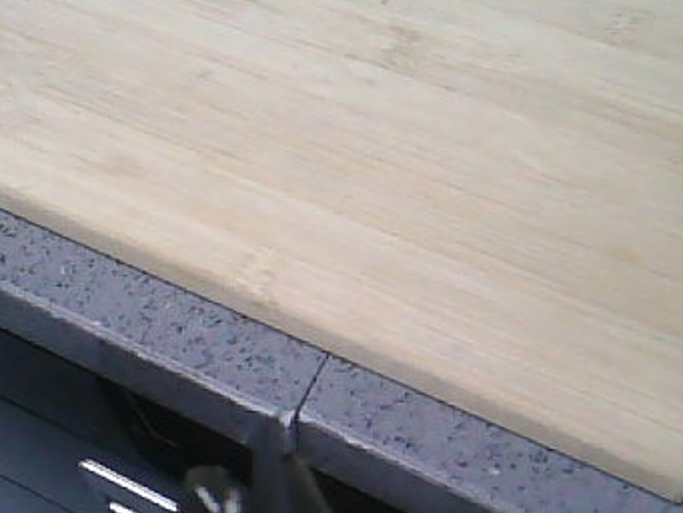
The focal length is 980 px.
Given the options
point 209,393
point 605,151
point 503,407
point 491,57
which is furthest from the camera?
point 491,57

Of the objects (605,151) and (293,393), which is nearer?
(293,393)

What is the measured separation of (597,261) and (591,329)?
0.083ft

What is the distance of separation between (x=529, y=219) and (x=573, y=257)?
0.76 inches

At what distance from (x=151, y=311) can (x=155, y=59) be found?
10.4 cm

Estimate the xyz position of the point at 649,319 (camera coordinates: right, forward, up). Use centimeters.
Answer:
(9.4, 31.8, -2.0)

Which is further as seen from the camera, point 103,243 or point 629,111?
point 629,111

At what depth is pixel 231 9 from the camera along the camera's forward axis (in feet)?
1.280

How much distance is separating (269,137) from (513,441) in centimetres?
13.5

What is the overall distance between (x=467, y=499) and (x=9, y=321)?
180 mm

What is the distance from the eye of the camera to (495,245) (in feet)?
1.090

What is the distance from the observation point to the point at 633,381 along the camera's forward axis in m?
0.307

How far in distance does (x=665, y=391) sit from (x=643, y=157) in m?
0.087

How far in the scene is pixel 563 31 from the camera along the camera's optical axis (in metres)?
0.384

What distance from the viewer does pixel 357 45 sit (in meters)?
0.380

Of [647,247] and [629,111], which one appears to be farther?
[629,111]

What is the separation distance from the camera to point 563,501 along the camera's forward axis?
0.988 ft

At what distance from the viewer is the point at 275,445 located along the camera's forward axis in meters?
0.331

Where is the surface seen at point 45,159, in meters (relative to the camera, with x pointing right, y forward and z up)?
(-0.107, 0.348, 0.035)

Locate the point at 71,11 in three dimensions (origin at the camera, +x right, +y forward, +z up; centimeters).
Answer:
(-10.8, 38.8, 9.8)

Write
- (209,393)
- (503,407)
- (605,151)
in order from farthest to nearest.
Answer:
1. (605,151)
2. (209,393)
3. (503,407)

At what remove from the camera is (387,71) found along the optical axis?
0.373m

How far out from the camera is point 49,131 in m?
0.355
